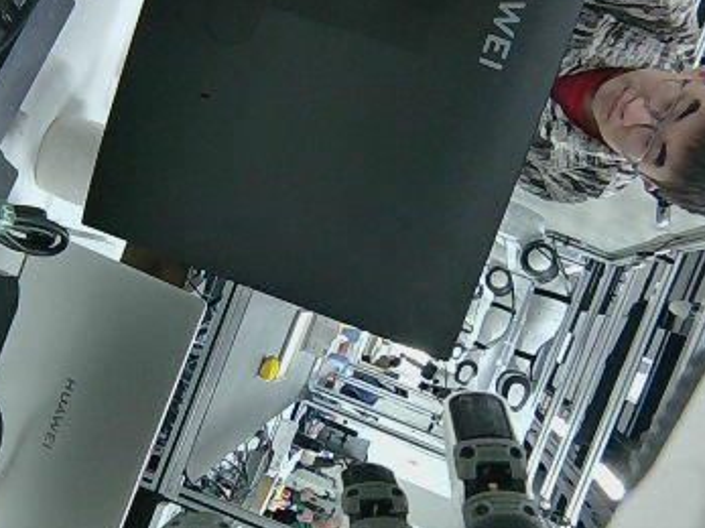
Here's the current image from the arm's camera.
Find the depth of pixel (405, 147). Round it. I'd estimate 71 centimeters.
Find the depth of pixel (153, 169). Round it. I'd estimate 74 centimeters.
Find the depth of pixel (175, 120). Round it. I'd estimate 74 centimeters.
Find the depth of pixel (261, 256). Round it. I'd estimate 73 centimeters.
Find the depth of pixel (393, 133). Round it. I'd estimate 71 centimeters.
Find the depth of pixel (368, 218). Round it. I'd estimate 71 centimeters.
